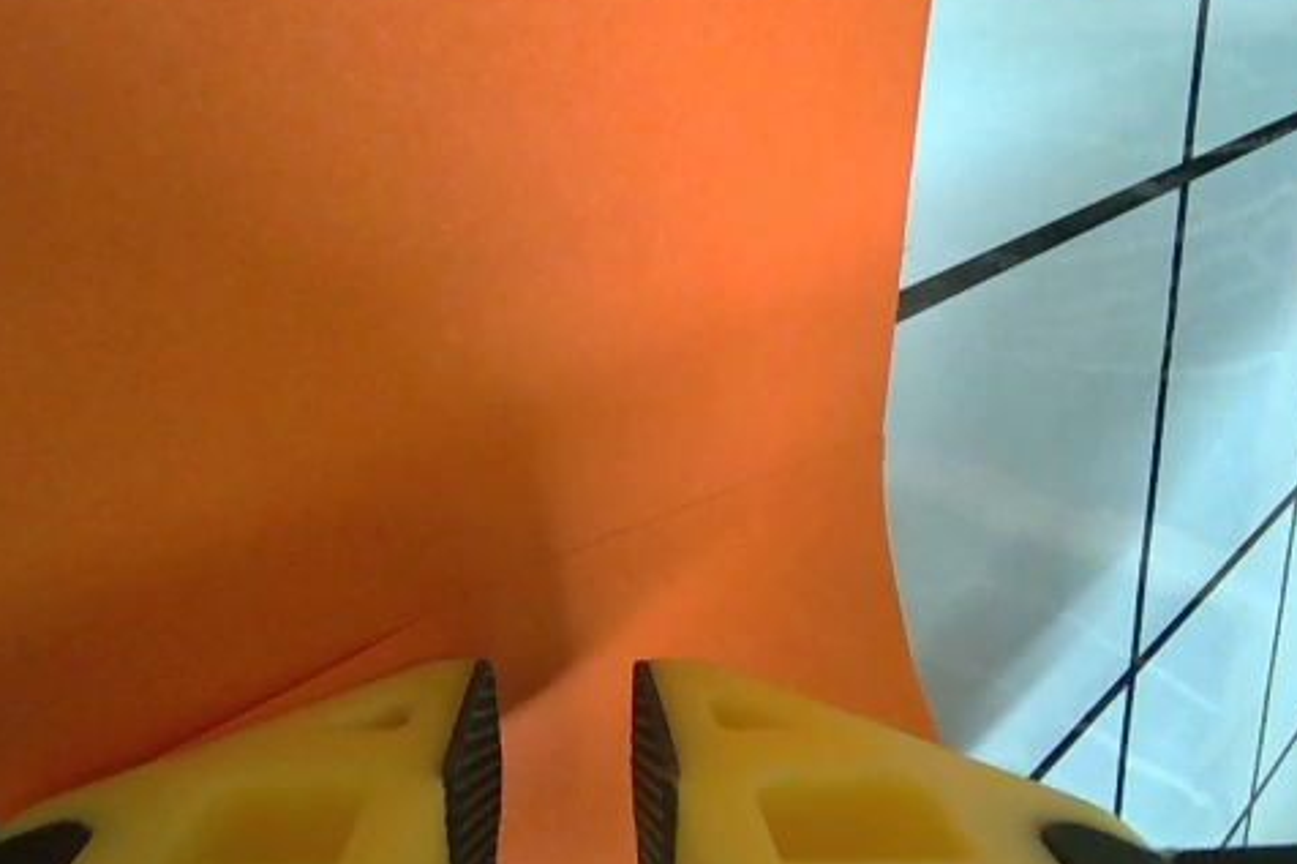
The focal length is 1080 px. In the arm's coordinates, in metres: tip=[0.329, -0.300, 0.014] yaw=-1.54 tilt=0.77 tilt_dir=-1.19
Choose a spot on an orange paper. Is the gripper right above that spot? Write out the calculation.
Orange paper: pixel (341, 88)
Going straight down, the gripper lands at: (521, 681)
Gap right in the image ≈ -0.016 m
Gap up in the image ≈ 0.054 m
Image right, in the arm's axes = (cos(yaw), sin(yaw)) = (cos(-1.54), sin(-1.54)) = (0.031, -1.000)
Image up, in the arm's axes = (-sin(yaw), cos(yaw)) = (1.000, 0.031)
Move = gap right × image right + gap up × image up = -0.016 × (0.031, -1.000) + 0.054 × (1.000, 0.031) = (0.054, 0.018) m
New position = tip + move = (0.329, -0.300) + (0.054, 0.018) = (0.383, -0.282) m
Distance to move = √(0.054² + 0.018²) = 0.057 m
Lined up (within 0.02 m)? 0.057 ≥ 0.02, so no
